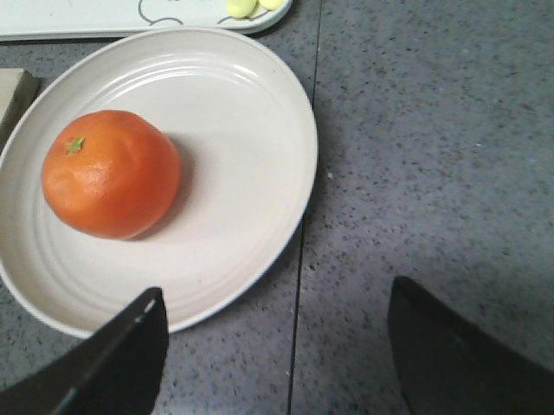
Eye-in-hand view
Operator: Check whether the orange at 109,173 measures more than 10 centimetres from side to side. True or false?
Robot: false
Operator: Which lies at a shorter distance from the camera: the plate at 235,155 or the orange at 109,173?
Robot: the orange
